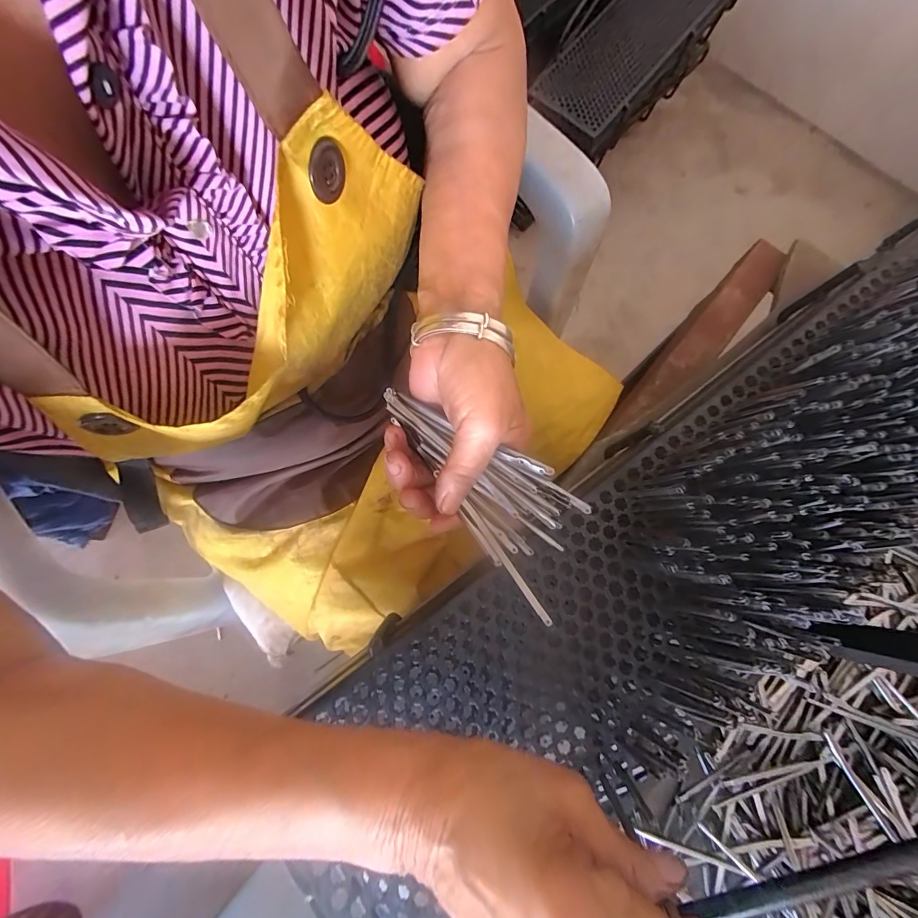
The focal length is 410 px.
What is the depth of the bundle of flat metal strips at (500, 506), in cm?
23.6
